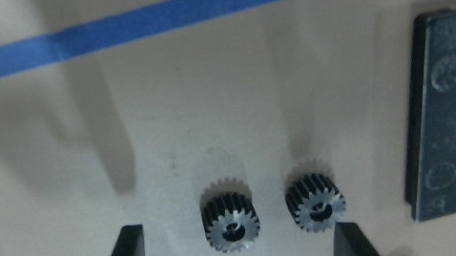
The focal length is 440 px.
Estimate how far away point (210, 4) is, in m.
0.147
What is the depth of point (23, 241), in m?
0.168
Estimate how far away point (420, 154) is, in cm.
17.3
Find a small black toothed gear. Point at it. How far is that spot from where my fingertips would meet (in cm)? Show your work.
Where the fingertips would meet: pixel (238, 243), depth ≈ 16.0 cm
Small black toothed gear: pixel (314, 202), depth ≈ 17.2 cm
Forward = object depth - fingertip depth = 17.2 - 16.0 = 1.2 cm
Right of the fingertips ≈ 3.1 cm
Down from the fingertips ≈ -1.2 cm
Total distance = √(forward² + right² + down²) = √(1.2² + 3.1² + (-1.2)²) = 3.5 cm
